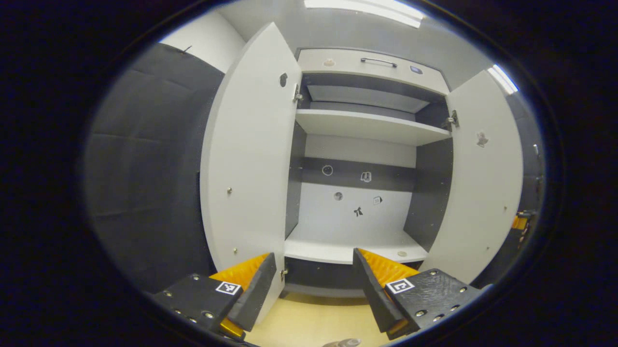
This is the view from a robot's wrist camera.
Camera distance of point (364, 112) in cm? 59.7cm.
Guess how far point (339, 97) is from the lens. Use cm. 55.3cm.
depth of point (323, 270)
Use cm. 54.5cm.
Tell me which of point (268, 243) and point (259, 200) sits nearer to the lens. Point (259, 200).
